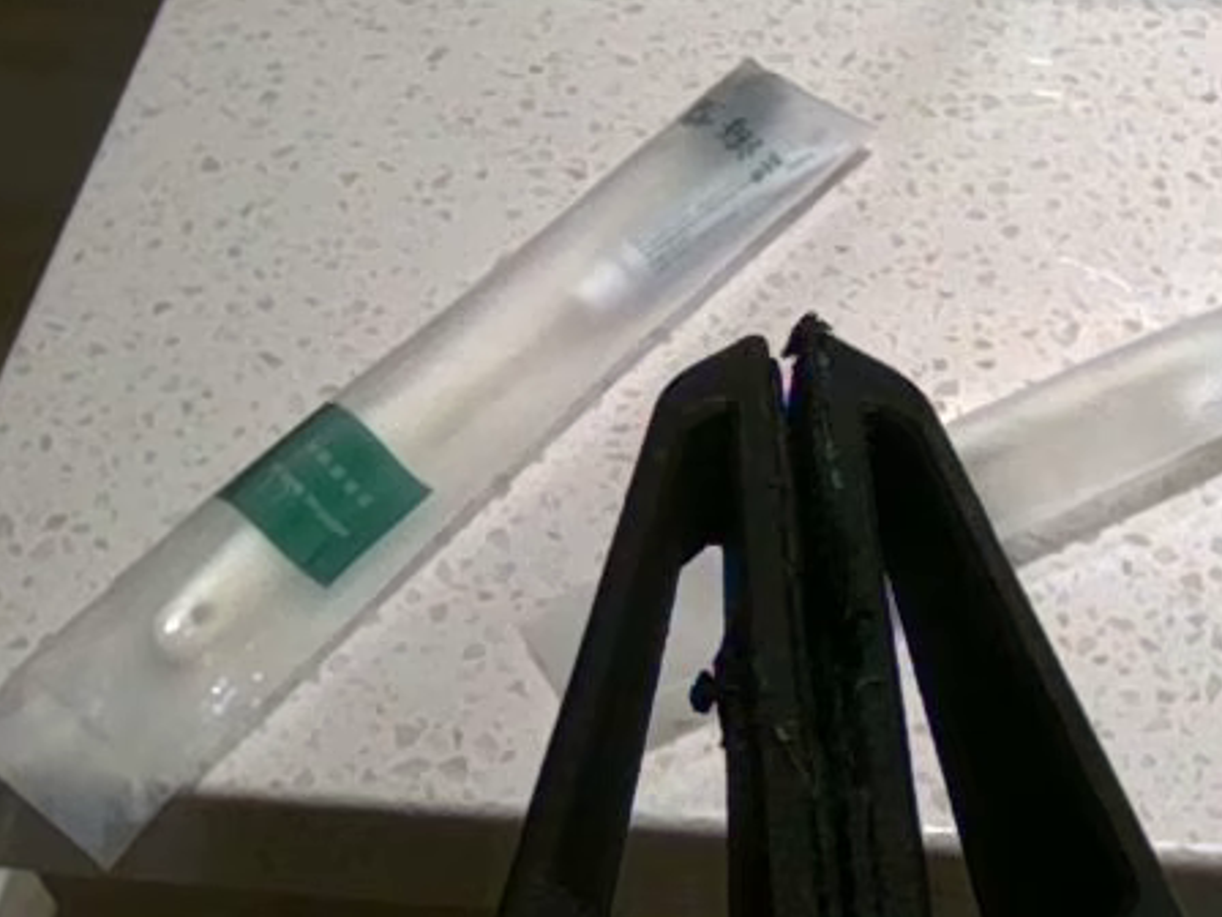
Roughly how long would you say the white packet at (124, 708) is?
The estimate for the length of the white packet at (124, 708) is 209 mm.
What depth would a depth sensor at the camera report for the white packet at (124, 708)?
In this image, the depth of the white packet at (124, 708) is roughly 302 mm.
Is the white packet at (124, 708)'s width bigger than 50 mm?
no
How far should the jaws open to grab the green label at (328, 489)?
Measured across, the green label at (328, 489) comes to 26 mm.
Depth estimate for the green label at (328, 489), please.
The green label at (328, 489) sits 317 mm from the camera.
